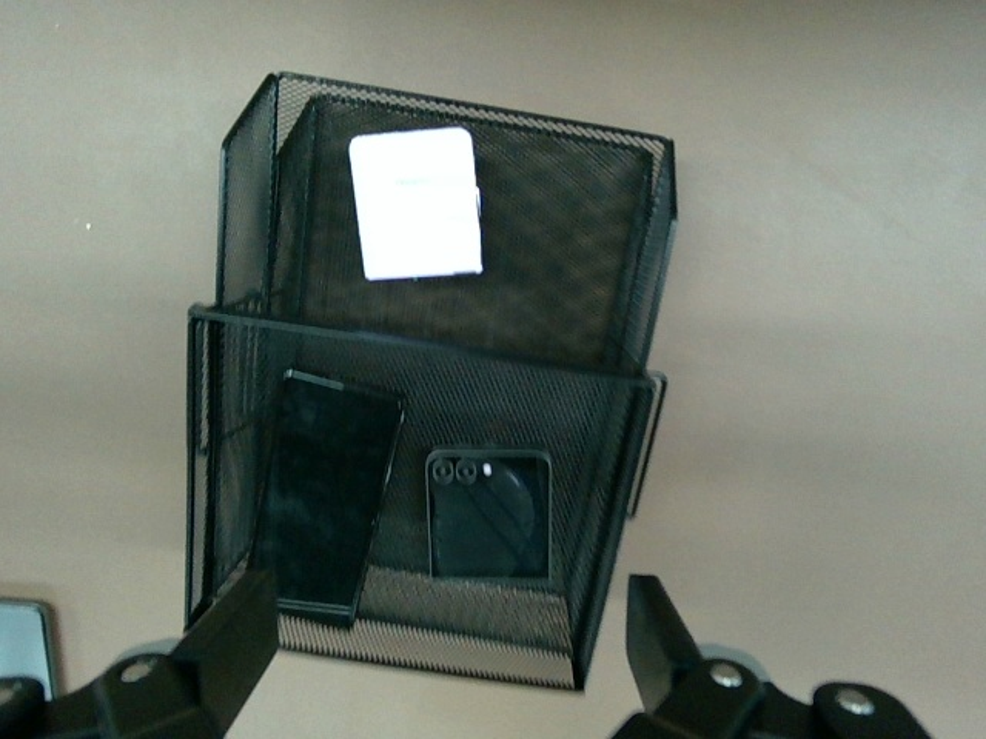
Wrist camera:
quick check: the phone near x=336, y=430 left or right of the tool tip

Left.

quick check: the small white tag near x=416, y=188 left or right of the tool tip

Left.

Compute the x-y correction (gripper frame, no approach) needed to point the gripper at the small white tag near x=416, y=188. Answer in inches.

Left 1.4 inches and up 5.8 inches.

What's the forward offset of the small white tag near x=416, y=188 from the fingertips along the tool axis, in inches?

About 8.8 inches.

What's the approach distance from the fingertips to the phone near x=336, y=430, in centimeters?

About 29.8 centimeters.

